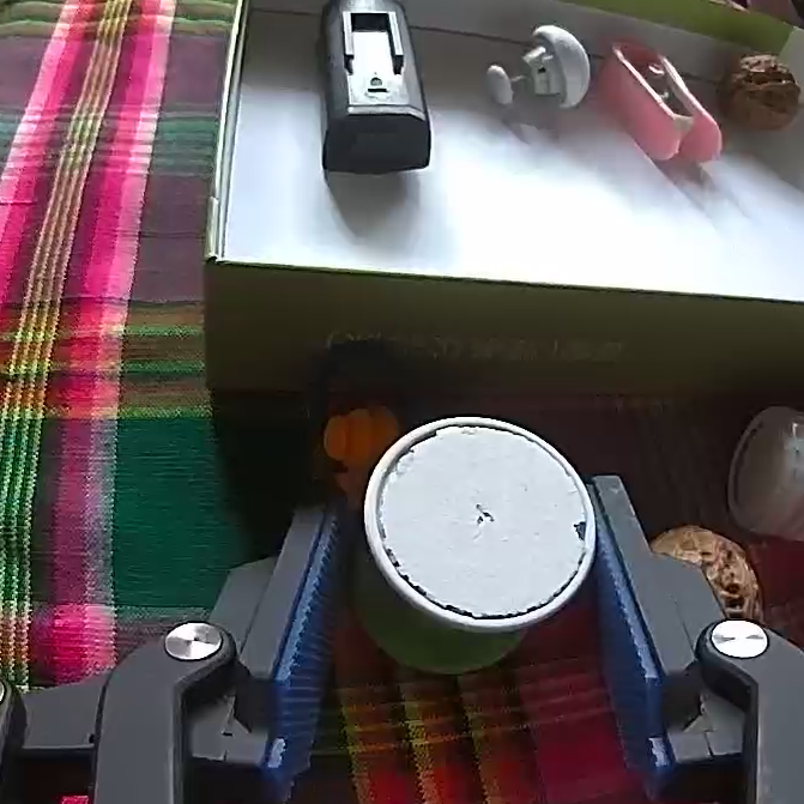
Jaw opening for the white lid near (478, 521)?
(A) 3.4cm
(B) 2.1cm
A
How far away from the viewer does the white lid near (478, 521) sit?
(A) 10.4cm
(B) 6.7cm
A
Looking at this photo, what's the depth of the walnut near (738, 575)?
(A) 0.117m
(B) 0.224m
A
